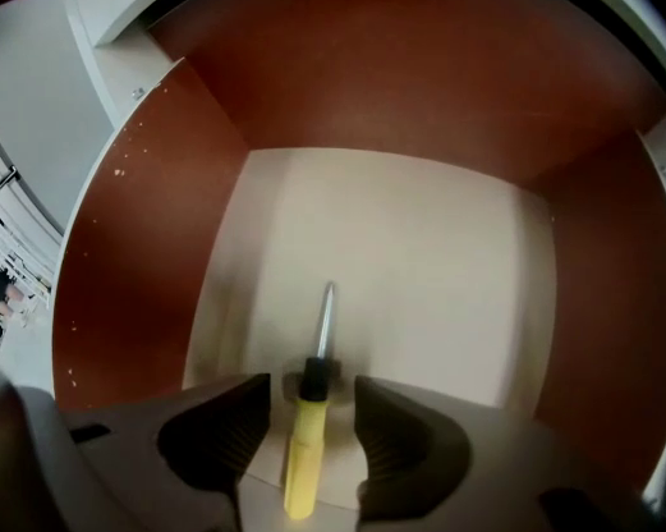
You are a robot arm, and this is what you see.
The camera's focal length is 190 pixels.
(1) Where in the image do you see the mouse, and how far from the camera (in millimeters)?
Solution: I can't answer that: there isn't a mouse in the photo.
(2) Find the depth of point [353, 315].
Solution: I'd estimate 117 millimetres.
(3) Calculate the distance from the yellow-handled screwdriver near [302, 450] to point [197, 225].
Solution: Best guess: 167 millimetres.
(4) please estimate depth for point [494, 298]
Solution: Depth: 106 millimetres.
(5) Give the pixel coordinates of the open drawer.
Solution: [427, 241]
